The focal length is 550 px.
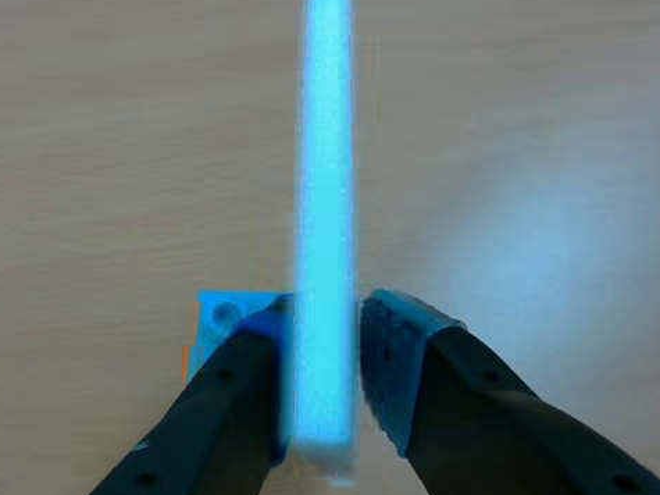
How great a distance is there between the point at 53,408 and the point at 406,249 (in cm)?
12.1

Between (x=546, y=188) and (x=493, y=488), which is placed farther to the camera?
(x=546, y=188)

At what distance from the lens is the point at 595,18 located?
0.24 meters

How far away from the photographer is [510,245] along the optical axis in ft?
0.60

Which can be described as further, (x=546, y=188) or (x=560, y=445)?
(x=546, y=188)

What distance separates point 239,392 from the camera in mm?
100

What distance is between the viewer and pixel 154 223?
188 millimetres

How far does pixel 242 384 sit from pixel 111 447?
0.244 ft

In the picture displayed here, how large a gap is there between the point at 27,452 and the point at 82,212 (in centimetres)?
8.4

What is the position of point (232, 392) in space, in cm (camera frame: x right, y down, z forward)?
(-1.8, 2.7, 9.9)

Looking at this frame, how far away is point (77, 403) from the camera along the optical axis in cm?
15.7

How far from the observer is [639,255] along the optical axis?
0.597 ft

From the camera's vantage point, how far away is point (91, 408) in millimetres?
156

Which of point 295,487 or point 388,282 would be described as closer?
point 295,487

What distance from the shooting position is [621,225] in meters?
0.19

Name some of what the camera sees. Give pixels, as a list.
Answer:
- small blue block (225, 319)
- white leaf card (325, 155)

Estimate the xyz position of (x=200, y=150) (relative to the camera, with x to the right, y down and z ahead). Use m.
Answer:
(-0.048, -0.036, 0.204)

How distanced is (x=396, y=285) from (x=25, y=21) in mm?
204
